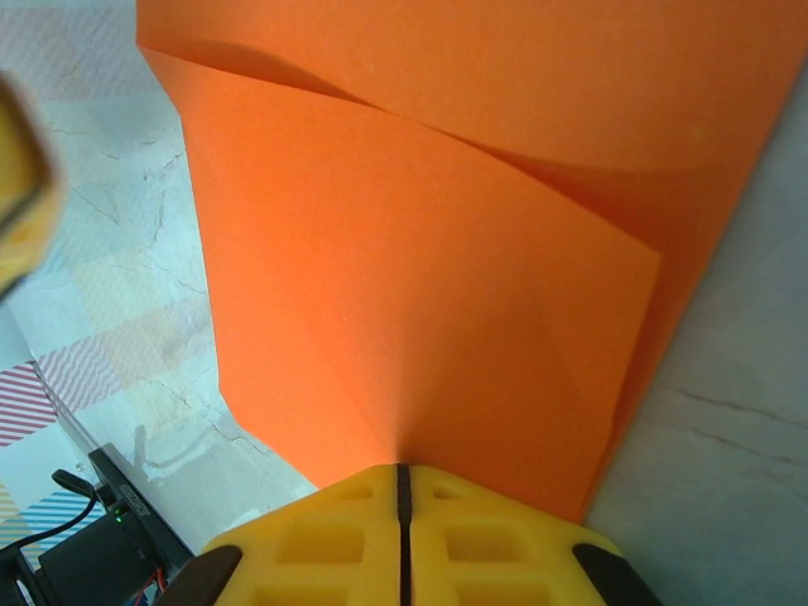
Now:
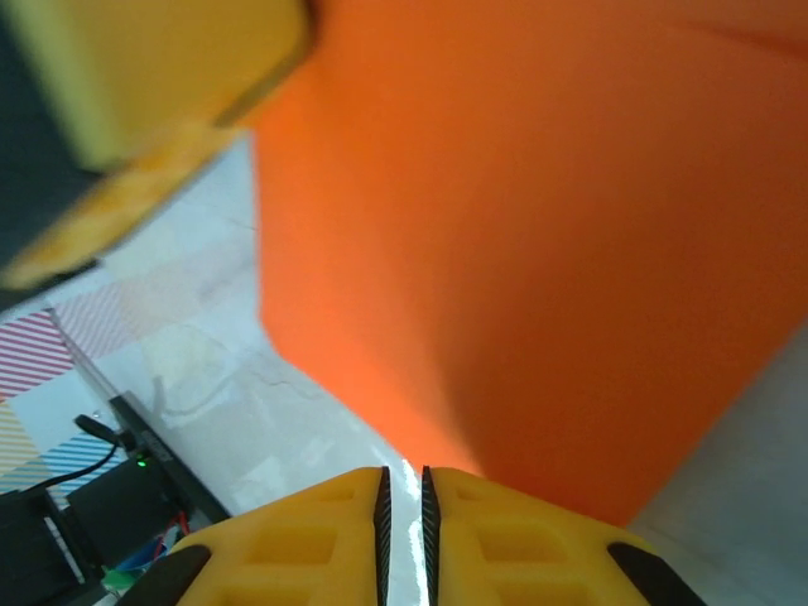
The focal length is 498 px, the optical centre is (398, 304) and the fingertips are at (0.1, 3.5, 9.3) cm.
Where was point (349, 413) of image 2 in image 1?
[294, 470]
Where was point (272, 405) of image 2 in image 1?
[233, 460]
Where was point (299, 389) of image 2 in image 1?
[254, 444]
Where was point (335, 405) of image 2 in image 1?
[282, 463]
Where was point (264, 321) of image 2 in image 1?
[217, 379]
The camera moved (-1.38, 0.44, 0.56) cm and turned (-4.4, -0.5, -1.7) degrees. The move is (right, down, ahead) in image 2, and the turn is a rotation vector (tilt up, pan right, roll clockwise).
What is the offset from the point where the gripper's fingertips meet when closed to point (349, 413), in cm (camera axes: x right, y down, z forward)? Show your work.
Match in image 1: (294, 470)
Lens distortion: small
Without the rotation = (294, 470) rotated by (4.4, 0.5, 1.7) degrees = (297, 425)
Shift in x = 297 - 349 = -52 px
Pixels from centre = 297 - 398 = -101 px
Depth = (focal length * move right - pixels from centre * move ahead) / shift = (498 * (-1.38) - (-101) * 0.56) / (-52) = (-687.24 - (-56.56)) / (-52) = -630.68 / (-52) = 12.1 cm
Right of the camera = (x - centre x) * depth / focal length = (349 - 398) * 12.1 / 498 = -1.2 cm
Down from the camera = (y - centre y) * depth / focal length = (413 - 304) * 12.1 / 498 = 2.6 cm
Offset = (right, down, depth) - fingertips = (-1.2, 2.6, 12.1) - (0.1, 3.5, 9.3) = (-1.3, -0.9, 2.8) cm
Would the fingertips close on that exact spot? no
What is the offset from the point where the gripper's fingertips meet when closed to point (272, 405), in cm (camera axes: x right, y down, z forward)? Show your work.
Match in image 1: (233, 460)
Lens distortion: small
Without the rotation = (233, 460) rotated by (4.4, 0.5, 1.7) degrees = (237, 414)
Shift in x = 237 - 272 = -35 px
Pixels from centre = 237 - 398 = -161 px
Depth = (focal length * move right - pixels from centre * move ahead) / shift = (498 * (-1.38) - (-161) * 0.56) / (-35) = (-687.24 - (-90.16)) / (-35) = -597.08 / (-35) = 17.1 cm
Right of the camera = (x - centre x) * depth / focal length = (272 - 398) * 17.1 / 498 = -4.3 cm
Down from the camera = (y - centre y) * depth / focal length = (405 - 304) * 17.1 / 498 = 3.5 cm
Offset = (right, down, depth) - fingertips = (-4.3, 3.5, 17.1) - (0.1, 3.5, 9.3) = (-4.4, 0.0, 7.8) cm
Would the fingertips close on that exact spot? no
